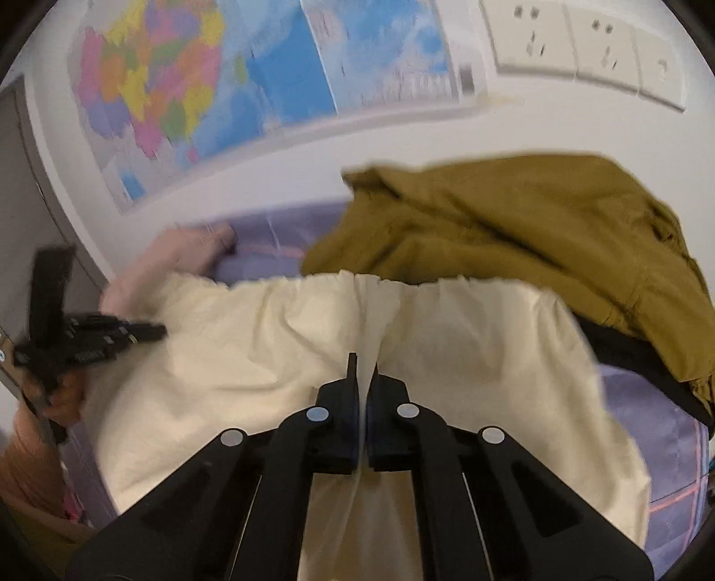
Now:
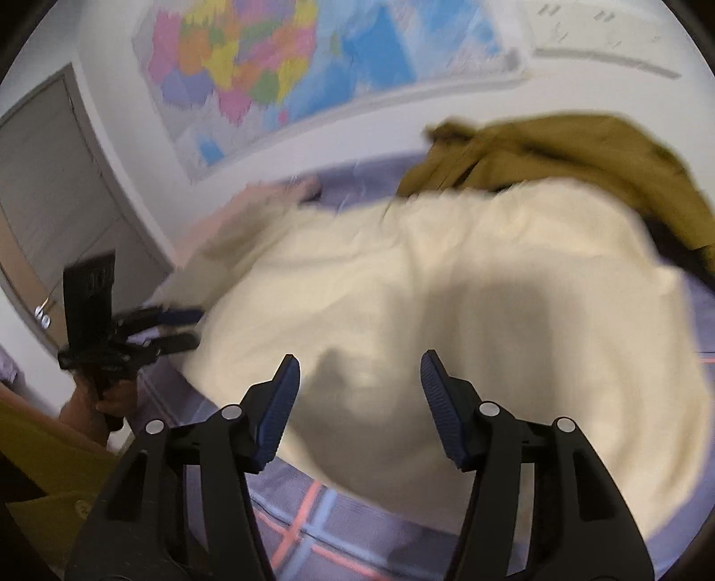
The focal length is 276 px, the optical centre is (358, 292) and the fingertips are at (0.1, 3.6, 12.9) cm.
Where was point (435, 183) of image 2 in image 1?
[346, 262]
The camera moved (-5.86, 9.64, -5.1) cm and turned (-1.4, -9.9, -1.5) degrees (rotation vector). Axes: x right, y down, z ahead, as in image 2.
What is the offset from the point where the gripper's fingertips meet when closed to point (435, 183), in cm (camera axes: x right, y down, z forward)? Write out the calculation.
Same point in image 1: (346, 262)
Lens distortion: too large to triangulate
Depth ≈ 29.3 cm
Right of the camera ≈ 8.9 cm
Down from the camera ≈ -12.6 cm
Offset = (right, down, depth) - fingertips = (8.9, -12.6, 29.3) - (0.1, 3.6, 12.9) = (8.8, -16.2, 16.4) cm
Would closing now pinch that exact spot? no
